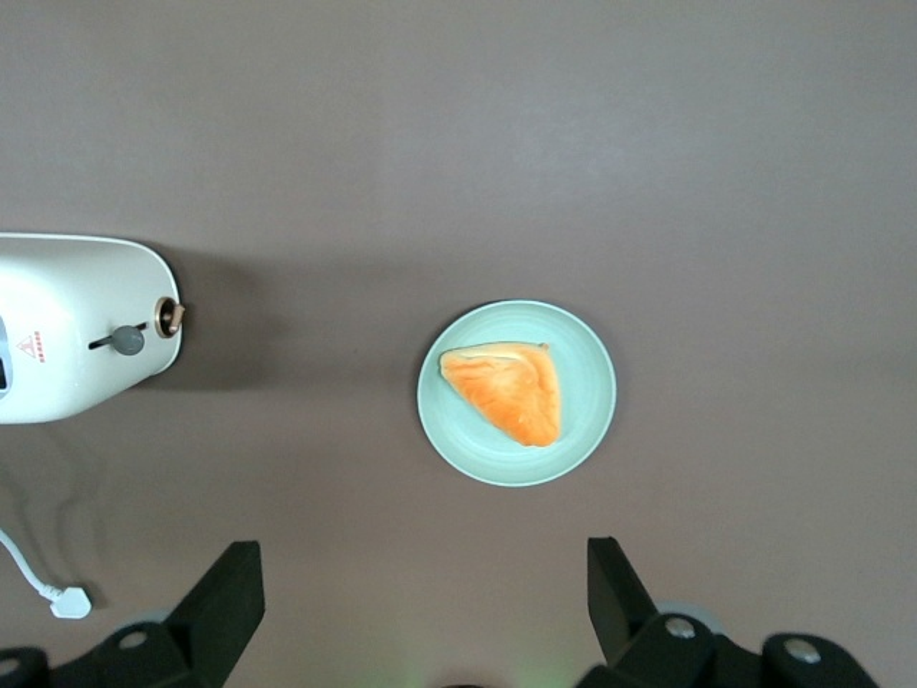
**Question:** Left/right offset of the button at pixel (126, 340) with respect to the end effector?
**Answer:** 25.9 cm to the left

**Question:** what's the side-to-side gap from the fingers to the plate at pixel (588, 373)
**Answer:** 13.3 cm to the right

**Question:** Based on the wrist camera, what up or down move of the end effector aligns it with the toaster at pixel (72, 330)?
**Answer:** 3.2 cm up

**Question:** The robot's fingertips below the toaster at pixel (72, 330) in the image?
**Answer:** yes

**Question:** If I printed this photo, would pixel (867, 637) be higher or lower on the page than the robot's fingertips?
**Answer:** lower

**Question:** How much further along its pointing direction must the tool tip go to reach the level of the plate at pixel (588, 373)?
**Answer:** 40.8 cm

